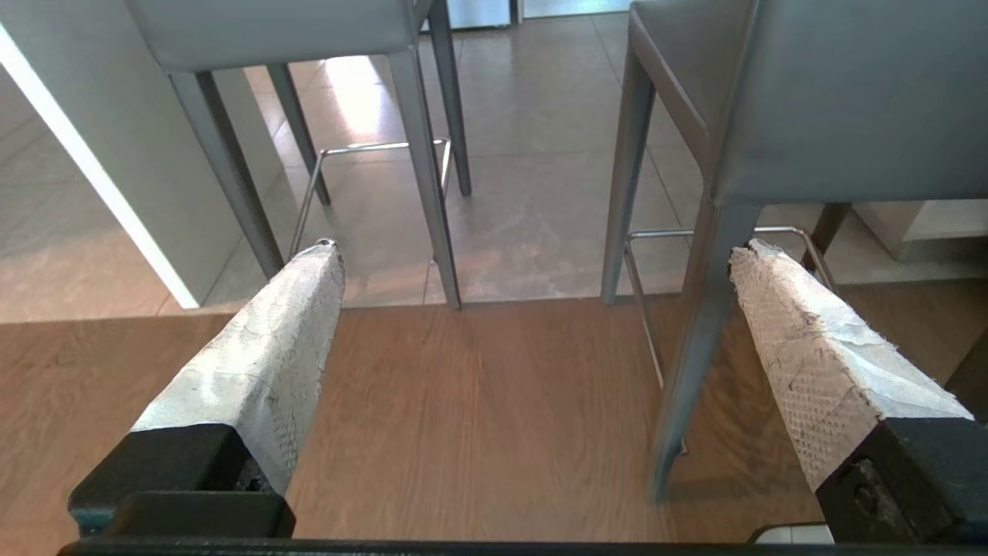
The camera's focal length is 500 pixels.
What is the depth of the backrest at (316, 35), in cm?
65.8
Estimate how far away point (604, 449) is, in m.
0.803
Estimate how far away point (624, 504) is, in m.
0.740
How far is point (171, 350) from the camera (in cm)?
100.5
